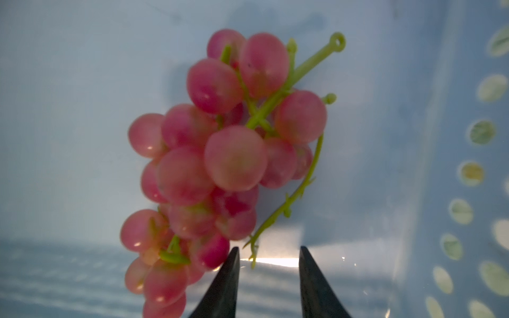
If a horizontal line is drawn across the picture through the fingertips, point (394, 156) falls above it.
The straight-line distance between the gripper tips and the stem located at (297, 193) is 3.6 centimeters.
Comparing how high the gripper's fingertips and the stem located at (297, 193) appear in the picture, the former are lower.
